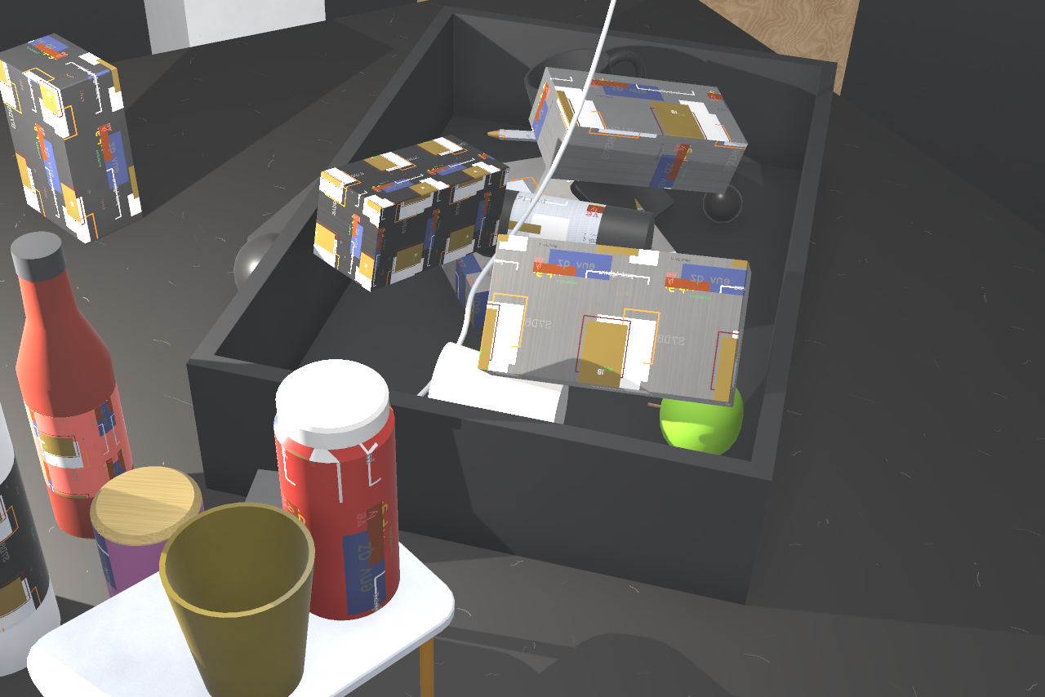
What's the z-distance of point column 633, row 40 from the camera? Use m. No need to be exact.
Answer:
1.3
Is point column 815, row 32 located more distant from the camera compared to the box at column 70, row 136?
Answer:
Yep
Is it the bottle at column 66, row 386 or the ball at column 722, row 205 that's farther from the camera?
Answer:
ball
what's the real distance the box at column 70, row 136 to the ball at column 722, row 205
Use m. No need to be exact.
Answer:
0.6
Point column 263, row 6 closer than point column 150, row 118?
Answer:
Nope
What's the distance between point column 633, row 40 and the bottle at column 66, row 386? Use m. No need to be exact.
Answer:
0.7
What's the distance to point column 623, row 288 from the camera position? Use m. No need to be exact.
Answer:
0.9
